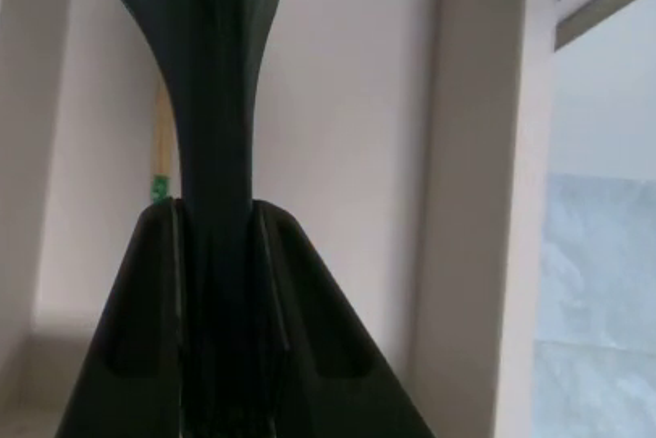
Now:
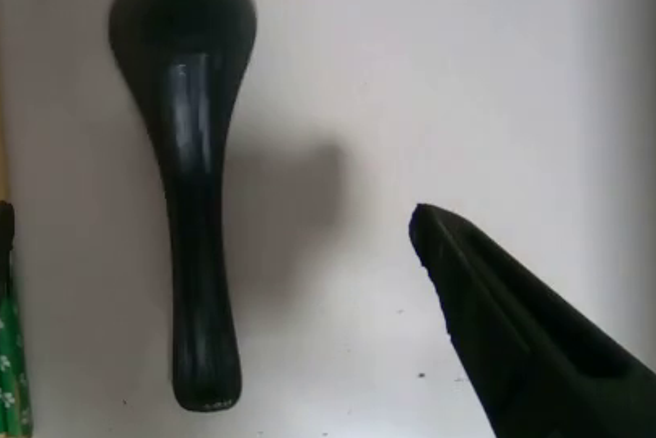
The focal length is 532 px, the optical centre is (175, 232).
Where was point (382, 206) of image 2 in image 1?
[310, 200]
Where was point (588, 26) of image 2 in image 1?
[401, 140]
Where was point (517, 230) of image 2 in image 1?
[363, 216]
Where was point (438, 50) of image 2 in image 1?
[340, 143]
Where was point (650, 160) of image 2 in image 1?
[417, 195]
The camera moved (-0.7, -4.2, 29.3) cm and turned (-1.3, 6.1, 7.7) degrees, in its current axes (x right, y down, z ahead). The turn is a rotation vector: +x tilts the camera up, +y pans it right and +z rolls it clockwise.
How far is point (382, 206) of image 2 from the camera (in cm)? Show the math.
Same point in image 1: (310, 200)
Lens distortion: small
Corrected for the turn = (310, 200) rotated by (1.3, -6.1, -7.7) degrees = (245, 175)
Disparity in x = 245 - 382 = -137 px
Pixels from centre = 245 - 175 = 70 px
Depth = (focal length * move right - pixels from centre * move ahead) / disparity = (532 * (-0.7) - 70 * 29.3) / (-137) = (-372.4 - 2051) / (-137) = -2423.4 / (-137) = 17.7 cm
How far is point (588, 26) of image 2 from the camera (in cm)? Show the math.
Same point in image 1: (401, 140)
Lens distortion: small
Corrected for the turn = (401, 140) rotated by (1.3, -6.1, -7.7) degrees = (323, 106)
Disparity in x = 323 - 588 = -265 px
Pixels from centre = 323 - 175 = 148 px
Depth = (focal length * move right - pixels from centre * move ahead) / disparity = (532 * (-0.7) - 148 * 29.3) / (-265) = (-372.4 - 4336.4) / (-265) = -4708.8 / (-265) = 17.8 cm
